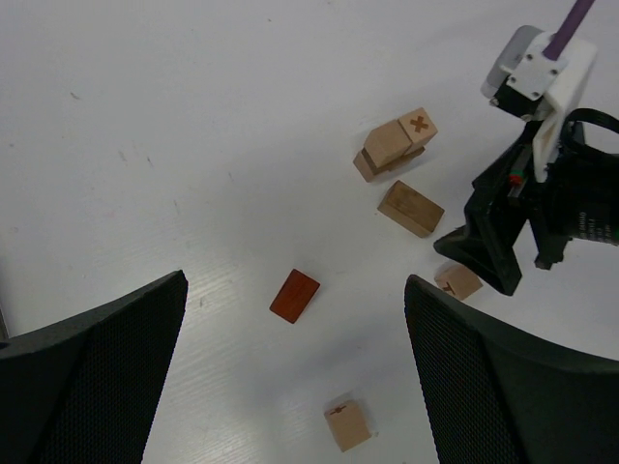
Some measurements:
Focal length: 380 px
What's the distance from the claw tips to the wedge at pixel (294,295), in inches? Just the number.
=> 8.7
